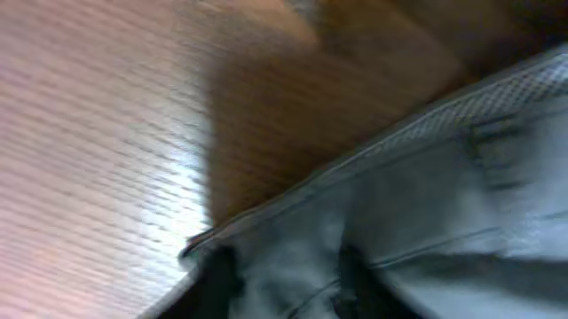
gripper-frame in-plane gripper move to the wrinkled cloth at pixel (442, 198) = right 0.050 meters, up 0.022 meters
